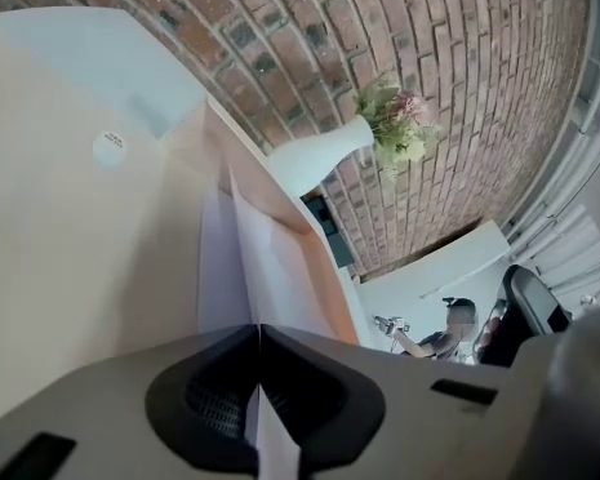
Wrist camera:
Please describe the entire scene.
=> The view is tilted, with dark gripper fingers at the bottom closed around a thin, pale item in front of an open compartment with pale surfaces. A white vase of flowers stands beside a brick wall. In the background, a person is holding up a device near a white partition.
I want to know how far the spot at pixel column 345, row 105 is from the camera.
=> 0.406 meters.
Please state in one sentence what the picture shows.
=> The picture shows a tilted view from a gripper holding a thin, pale item near an open box-like compartment, with a brick wall and a person in the background.
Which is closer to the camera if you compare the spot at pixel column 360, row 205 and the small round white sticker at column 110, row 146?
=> The small round white sticker at column 110, row 146.
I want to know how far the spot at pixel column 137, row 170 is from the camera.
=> 0.090 meters.
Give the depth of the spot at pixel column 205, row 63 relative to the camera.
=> 0.247 meters.
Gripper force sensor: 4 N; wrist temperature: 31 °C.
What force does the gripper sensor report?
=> 4 N.
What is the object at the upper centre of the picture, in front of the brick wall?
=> A white vase of flowers.
